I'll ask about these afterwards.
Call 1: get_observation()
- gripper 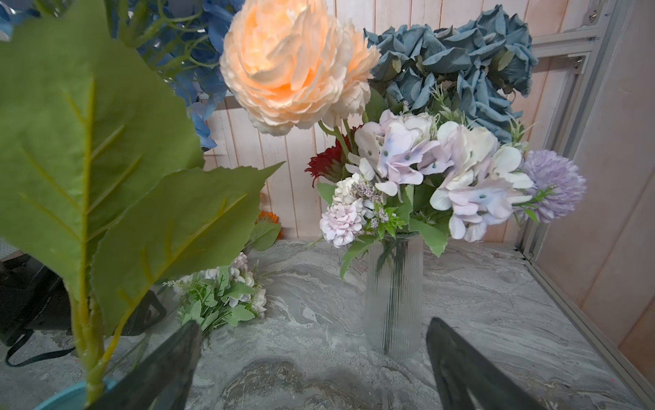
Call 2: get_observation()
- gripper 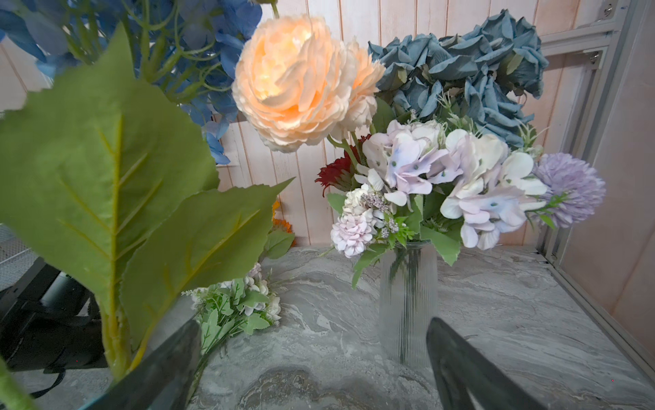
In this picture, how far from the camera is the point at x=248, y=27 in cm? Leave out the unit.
16.2
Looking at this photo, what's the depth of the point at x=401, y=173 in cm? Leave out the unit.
18.7
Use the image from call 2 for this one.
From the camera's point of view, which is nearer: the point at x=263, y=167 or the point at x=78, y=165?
point at x=78, y=165
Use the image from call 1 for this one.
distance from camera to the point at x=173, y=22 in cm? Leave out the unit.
13.8
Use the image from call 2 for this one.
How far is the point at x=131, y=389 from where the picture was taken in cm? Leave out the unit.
6.1
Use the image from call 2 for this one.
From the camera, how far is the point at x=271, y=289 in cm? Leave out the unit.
51.6
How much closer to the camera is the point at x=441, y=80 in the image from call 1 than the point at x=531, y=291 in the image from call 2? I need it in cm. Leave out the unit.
16.7
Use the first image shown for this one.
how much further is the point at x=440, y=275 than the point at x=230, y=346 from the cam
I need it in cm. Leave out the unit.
7.9
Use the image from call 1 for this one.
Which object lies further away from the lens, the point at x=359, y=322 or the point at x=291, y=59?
point at x=359, y=322
